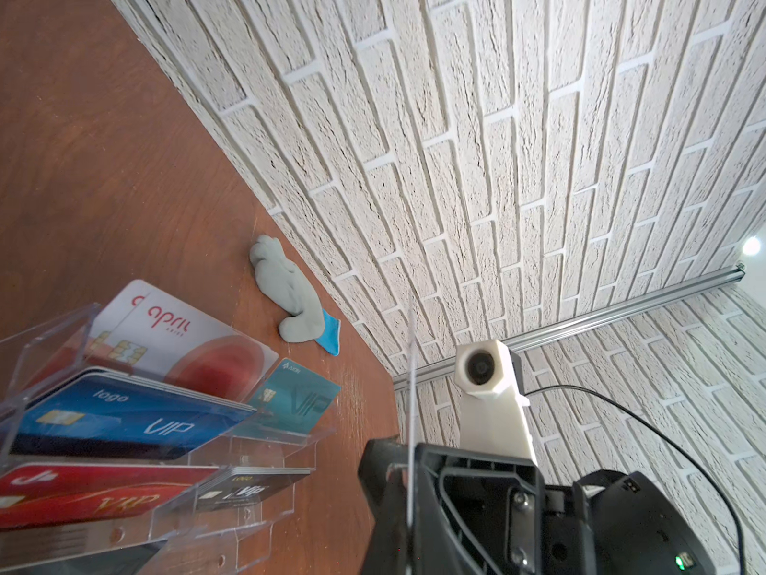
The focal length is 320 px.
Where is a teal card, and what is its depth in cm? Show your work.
Location: (295, 398)
Endpoints: (277, 429), (308, 369)
Apparent size = √((308 − 277)² + (429 − 369)²) = 68 px
True size ≈ 4.8 cm
Distance from the camera = focal length × true size ÷ apparent size = 320 × 4.8 ÷ 68 = 22.6 cm
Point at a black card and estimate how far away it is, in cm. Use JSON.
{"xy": [251, 488], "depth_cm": 22.1}
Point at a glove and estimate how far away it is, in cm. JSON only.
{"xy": [291, 299], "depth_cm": 45.1}
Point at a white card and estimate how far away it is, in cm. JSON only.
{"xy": [182, 338], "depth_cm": 15.2}
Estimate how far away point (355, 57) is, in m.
0.394
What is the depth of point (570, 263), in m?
0.727
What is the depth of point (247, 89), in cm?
39.8
